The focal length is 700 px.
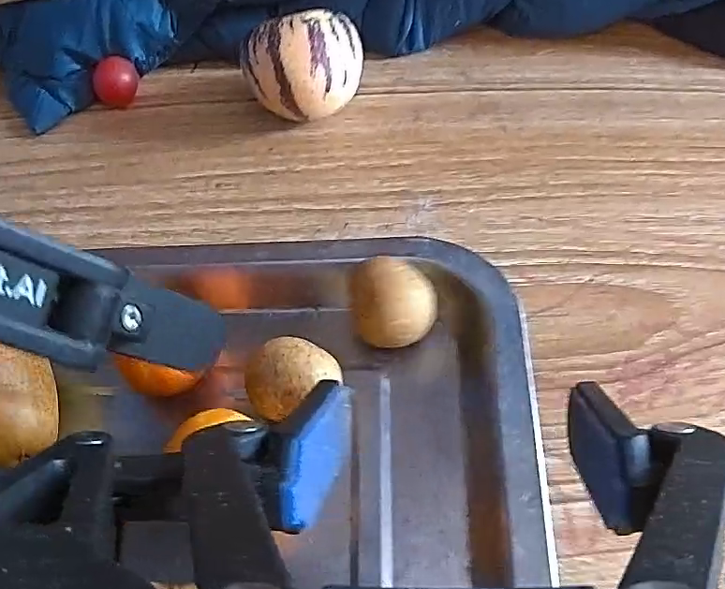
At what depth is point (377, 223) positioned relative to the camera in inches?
10.31

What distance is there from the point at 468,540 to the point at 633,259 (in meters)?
0.12

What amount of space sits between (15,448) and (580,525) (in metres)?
0.17

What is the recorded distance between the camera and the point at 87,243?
10.78 inches

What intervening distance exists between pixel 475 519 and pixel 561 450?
3.4 cm

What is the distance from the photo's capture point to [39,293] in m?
0.11

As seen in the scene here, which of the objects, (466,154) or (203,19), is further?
(203,19)

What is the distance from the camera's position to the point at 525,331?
0.693 ft

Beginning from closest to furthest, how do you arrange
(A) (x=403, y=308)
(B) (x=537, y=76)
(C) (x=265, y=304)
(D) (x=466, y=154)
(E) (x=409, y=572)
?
(E) (x=409, y=572) < (A) (x=403, y=308) < (C) (x=265, y=304) < (D) (x=466, y=154) < (B) (x=537, y=76)

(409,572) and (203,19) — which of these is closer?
(409,572)

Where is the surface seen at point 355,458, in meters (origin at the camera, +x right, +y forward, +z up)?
(-0.003, 0.207, -0.049)

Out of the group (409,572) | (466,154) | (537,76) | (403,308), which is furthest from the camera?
(537,76)

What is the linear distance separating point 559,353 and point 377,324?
0.06 m

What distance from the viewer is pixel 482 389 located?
0.685ft

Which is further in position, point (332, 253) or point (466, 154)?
point (466, 154)

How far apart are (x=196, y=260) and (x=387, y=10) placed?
0.16 m

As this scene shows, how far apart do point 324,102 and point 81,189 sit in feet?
0.38

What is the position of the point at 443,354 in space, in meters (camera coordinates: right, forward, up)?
(0.026, 0.224, -0.019)

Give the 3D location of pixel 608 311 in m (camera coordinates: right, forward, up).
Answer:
(0.082, 0.226, -0.006)

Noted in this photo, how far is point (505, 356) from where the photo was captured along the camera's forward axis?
0.21 metres

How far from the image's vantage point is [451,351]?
0.735 feet

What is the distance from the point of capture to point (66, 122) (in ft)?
1.07

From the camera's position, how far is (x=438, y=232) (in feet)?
0.84
